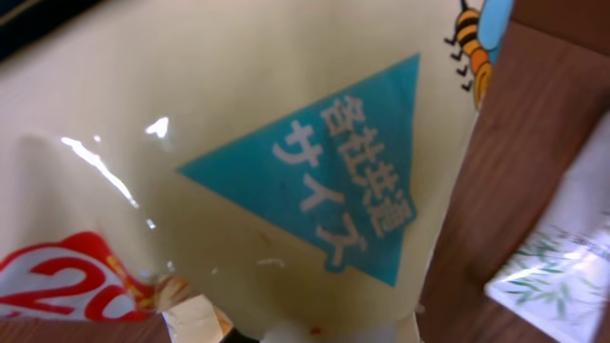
> In this picture, how far from the camera is pixel (588, 76) in cm?
About 29.6 cm.
> In this picture, how far from the camera is pixel (552, 173) in cm?
About 27.4 cm.
> In this picture, how far from the camera is pixel (576, 95) in cm?
About 29.2 cm.
> In this picture, how far from the camera is pixel (556, 155) in cm?
About 27.8 cm.
